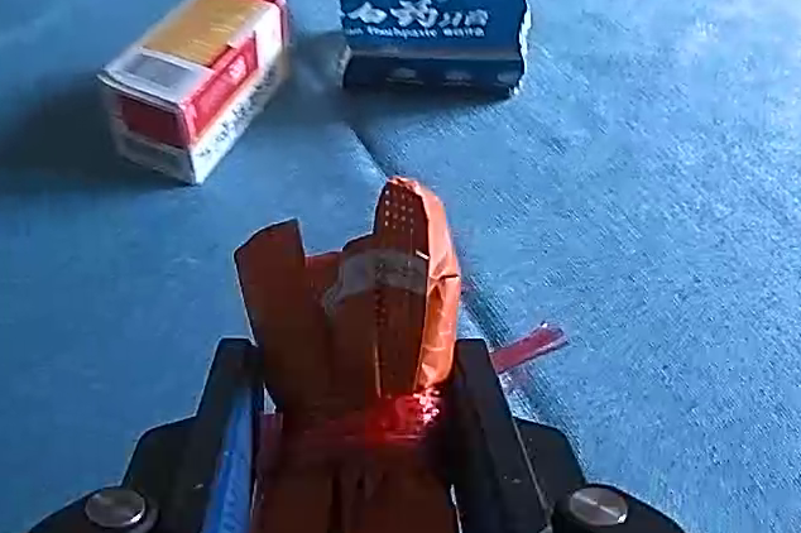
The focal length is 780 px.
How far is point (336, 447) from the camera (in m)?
0.104
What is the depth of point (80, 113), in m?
0.375
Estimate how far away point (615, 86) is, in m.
0.369
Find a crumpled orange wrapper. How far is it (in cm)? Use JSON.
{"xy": [351, 371], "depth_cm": 10.9}
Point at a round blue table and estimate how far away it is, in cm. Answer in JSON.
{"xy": [724, 181], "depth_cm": 32.0}
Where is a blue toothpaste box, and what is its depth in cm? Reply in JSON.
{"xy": [433, 37], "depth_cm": 34.4}
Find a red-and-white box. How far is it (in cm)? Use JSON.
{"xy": [193, 81], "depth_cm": 31.3}
